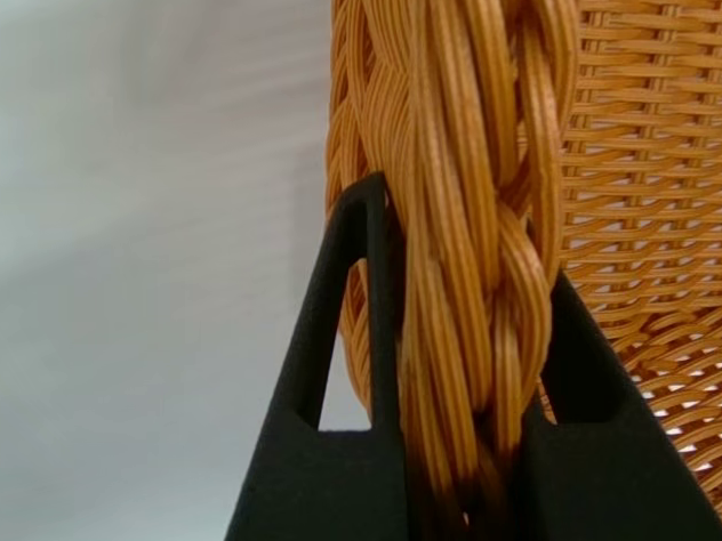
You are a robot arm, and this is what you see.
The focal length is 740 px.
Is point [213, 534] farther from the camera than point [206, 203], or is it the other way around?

Point [213, 534]

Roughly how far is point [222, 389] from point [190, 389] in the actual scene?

1.0 cm

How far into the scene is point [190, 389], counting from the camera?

21.3 cm

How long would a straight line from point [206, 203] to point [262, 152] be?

2.1 cm

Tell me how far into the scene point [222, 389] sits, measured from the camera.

21.9 cm

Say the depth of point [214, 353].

21.3 cm

